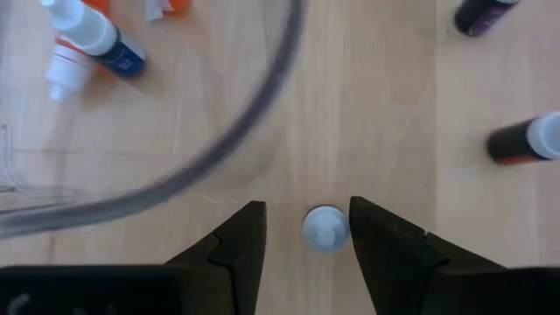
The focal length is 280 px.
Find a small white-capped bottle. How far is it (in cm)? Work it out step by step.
Location: (88, 30)
Edges: (80, 49), (105, 17)
Size in the image = √((105 - 80)² + (49 - 17)²) = 41 px
True size ≈ 1.8 cm
Distance from the camera = focal length · true size / size in the image = 280 · 1.8 / 41 = 12.3 cm
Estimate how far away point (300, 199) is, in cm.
14.2
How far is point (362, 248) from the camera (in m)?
0.09
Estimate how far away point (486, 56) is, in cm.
14.9
